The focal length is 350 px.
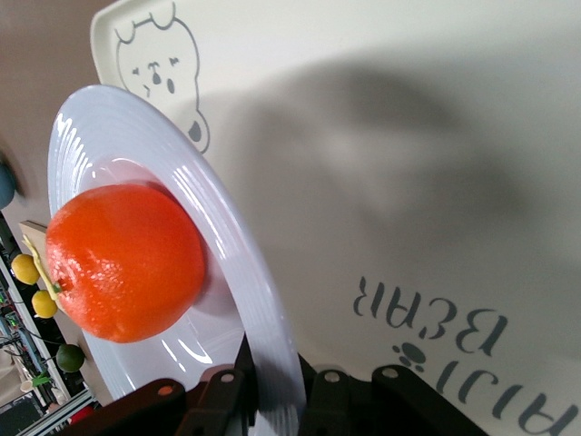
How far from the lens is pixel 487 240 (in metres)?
0.155

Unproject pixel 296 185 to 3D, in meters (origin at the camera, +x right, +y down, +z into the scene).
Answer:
(0.002, -0.021, 0.217)

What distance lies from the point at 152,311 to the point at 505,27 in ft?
0.568

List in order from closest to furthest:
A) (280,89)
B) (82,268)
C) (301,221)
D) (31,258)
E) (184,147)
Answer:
(184,147), (82,268), (280,89), (301,221), (31,258)

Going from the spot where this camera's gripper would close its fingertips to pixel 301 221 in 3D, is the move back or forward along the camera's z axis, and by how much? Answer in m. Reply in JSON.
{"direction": "forward", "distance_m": 0.061}

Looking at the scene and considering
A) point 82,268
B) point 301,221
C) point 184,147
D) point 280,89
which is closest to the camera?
point 184,147

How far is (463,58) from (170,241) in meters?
0.139

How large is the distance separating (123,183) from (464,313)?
0.591 ft

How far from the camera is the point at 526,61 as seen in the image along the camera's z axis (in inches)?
4.85

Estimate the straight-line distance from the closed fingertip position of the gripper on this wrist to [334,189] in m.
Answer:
0.091

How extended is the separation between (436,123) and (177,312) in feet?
0.464

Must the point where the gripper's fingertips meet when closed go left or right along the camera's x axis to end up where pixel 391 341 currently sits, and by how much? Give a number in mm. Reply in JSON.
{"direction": "right", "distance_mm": 71}

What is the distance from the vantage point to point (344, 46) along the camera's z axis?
165 mm

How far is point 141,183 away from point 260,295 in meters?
0.092

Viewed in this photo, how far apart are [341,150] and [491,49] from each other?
0.080 metres

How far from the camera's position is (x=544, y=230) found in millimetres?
139

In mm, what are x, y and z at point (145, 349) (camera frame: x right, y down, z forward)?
(-97, 86, 231)

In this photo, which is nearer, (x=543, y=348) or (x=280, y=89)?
(x=543, y=348)

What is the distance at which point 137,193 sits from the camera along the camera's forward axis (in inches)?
6.01

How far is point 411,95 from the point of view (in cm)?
15.4

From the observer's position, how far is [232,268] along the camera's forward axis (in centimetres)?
10.8

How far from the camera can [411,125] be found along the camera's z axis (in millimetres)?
159

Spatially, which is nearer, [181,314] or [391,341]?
[181,314]

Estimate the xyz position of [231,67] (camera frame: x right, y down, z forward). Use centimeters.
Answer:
(-3.8, -9.4, 21.6)

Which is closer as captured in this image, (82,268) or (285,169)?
(82,268)

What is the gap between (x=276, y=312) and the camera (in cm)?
10.6

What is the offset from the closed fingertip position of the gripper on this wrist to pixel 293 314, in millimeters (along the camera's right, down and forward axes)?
(12, 12, 100)
